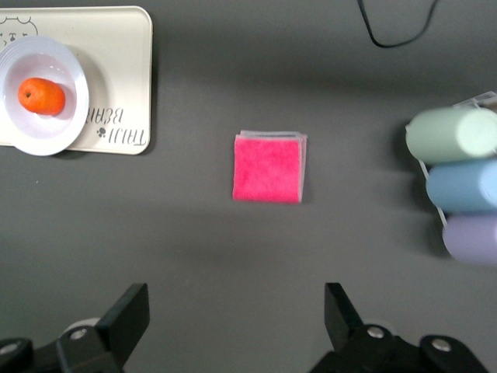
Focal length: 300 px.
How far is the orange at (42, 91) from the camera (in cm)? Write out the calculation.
Real size ≈ 6.5 cm
Opposite edges: (37, 113), (46, 79)
Size in the image = sqrt((46 - 37)^2 + (113 - 79)^2) = 35 px
Distance from the camera = focal length * real size / size in the image = 300 * 6.5 / 35 = 55.7 cm
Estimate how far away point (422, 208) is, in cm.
49.7
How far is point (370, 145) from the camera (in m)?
0.500
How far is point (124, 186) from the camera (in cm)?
59.0
